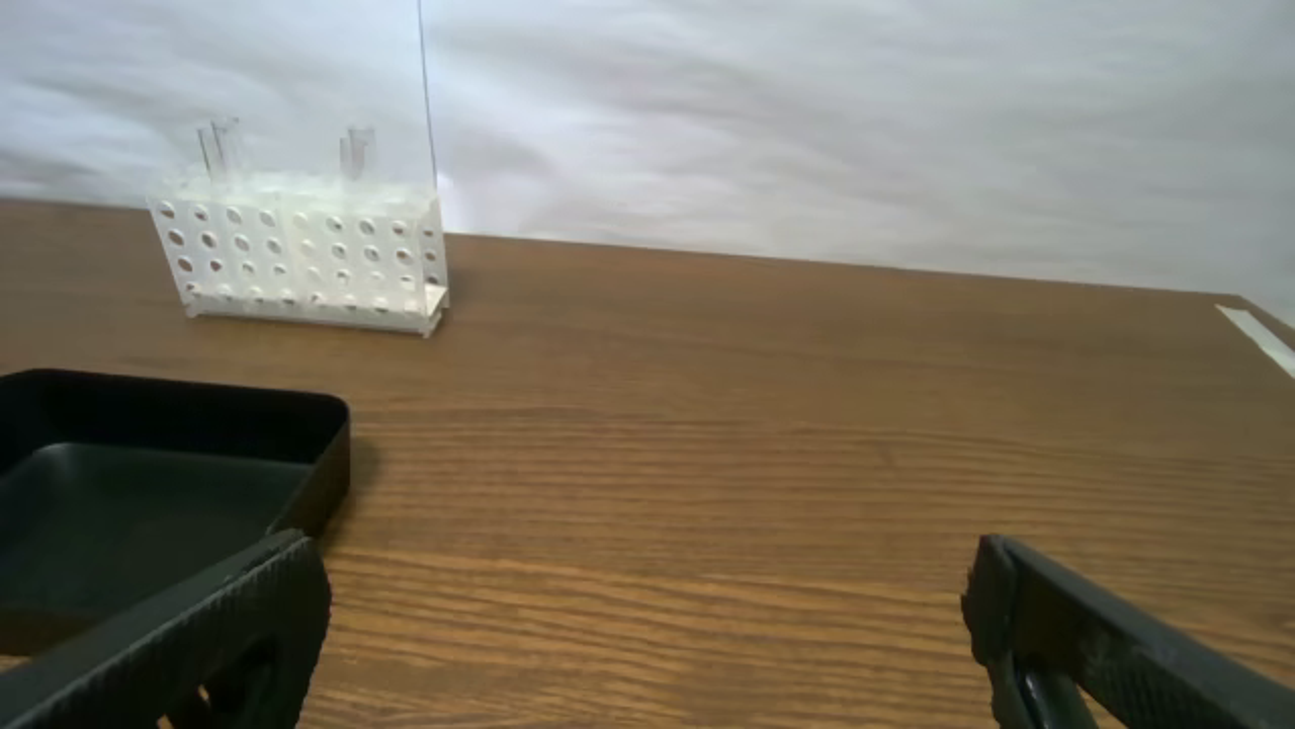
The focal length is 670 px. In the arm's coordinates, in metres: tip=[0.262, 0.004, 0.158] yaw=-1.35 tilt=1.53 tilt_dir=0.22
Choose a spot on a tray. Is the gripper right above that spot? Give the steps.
Tray: pixel (140, 505)
Spot straight below the gripper: below the picture
Gap right in the picture: about -0.239 m
Gap up in the picture: about 0.167 m
Picture right, in the arm's axes = (cos(yaw), sin(yaw)) = (cos(-1.35), sin(-1.35)) = (0.219, -0.976)
Picture up, in the arm's axes = (-sin(yaw), cos(yaw)) = (0.976, 0.219)
Move = gap right * picture right + gap up * picture up = -0.239 * (0.219, -0.976) + 0.167 * (0.976, 0.219) = (0.111, 0.270) m
Goal = tip + move = (0.262, 0.004) + (0.111, 0.270) = (0.373, 0.274) m
Distance to move = sqrt(0.111^2 + 0.270^2) = 0.292 m
Lined up (within 0.02 m)? 0.292 >= 0.02, so no
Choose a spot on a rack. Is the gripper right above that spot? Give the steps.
Rack: pixel (304, 248)
Spot straight below the gripper: below the picture
Gap right in the picture: about -0.228 m
Gap up in the picture: about 0.346 m
Picture right, in the arm's axes = (cos(yaw), sin(yaw)) = (cos(-1.35), sin(-1.35)) = (0.219, -0.976)
Picture up, in the arm's axes = (-sin(yaw), cos(yaw)) = (0.976, 0.219)
Move = gap right * picture right + gap up * picture up = -0.228 * (0.219, -0.976) + 0.346 * (0.976, 0.219) = (0.288, 0.298) m
Goal = tip + move = (0.262, 0.004) + (0.288, 0.298) = (0.550, 0.302) m
Distance to move = sqrt(0.288^2 + 0.298^2) = 0.414 m
Lined up (within 0.02 m)? 0.414 >= 0.02, so no
